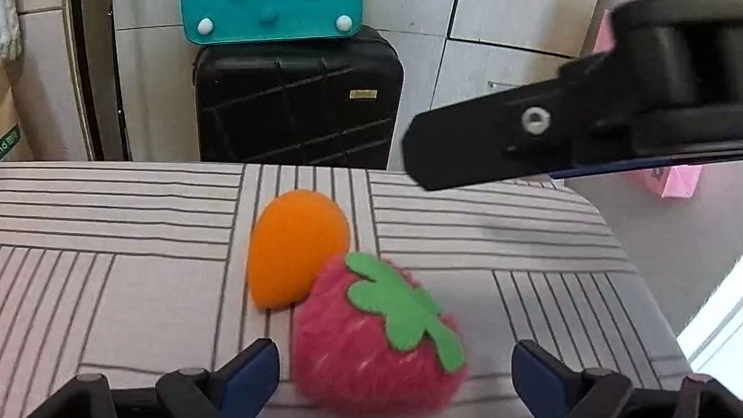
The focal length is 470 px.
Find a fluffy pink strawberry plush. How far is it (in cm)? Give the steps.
Position in the image: (365, 347)
Edge pixels: (291, 335), (459, 335)
Apparent size = 459 − 291 = 168 px
Real size ≈ 5.6 cm
Depth = focal length × real size / apparent size = 470 × 5.6 / 168 = 15.7 cm
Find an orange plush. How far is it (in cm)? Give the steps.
Position in the image: (295, 253)
Edge pixels: (248, 293), (332, 200)
Apparent size = √((332 − 248)² + (293 − 200)²) = 125 px
Real size ≈ 5.0 cm
Depth = focal length × real size / apparent size = 470 × 5.0 / 125 = 18.8 cm
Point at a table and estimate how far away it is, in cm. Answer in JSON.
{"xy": [75, 290], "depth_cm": 17.1}
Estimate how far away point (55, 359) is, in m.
0.146
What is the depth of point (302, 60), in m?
0.697
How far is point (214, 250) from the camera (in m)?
0.206
